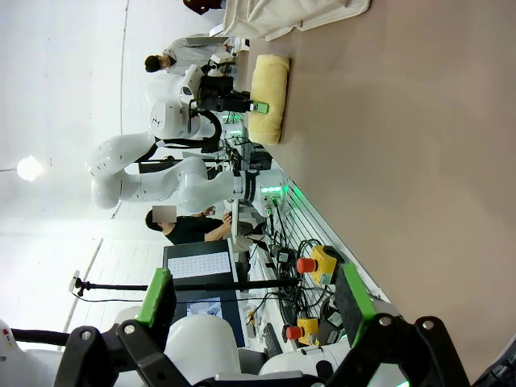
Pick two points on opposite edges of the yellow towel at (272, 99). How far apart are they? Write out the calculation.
True span: about 8.5 cm
Edge pixels: (250, 97), (285, 101)
Span in pixels = sqrt((285 - 250)^2 + (101 - 97)^2) = 35 px
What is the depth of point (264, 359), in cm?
113.8
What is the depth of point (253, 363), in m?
1.08
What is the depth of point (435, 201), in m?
0.23
